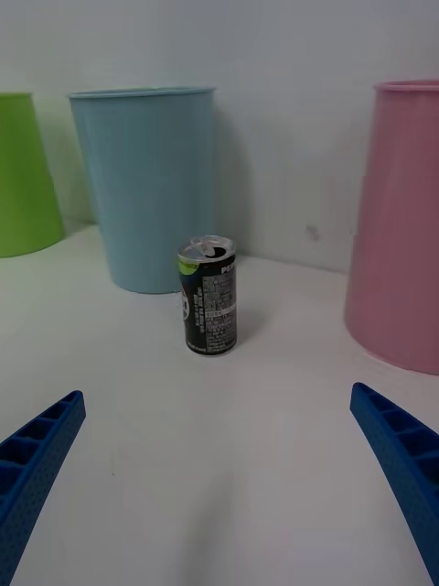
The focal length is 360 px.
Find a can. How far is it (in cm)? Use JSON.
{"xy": [208, 273], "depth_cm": 29.8}
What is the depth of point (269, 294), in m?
0.44
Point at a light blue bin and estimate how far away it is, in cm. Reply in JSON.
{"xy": [150, 171], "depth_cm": 37.0}
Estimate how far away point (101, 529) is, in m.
0.21
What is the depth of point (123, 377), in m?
0.33
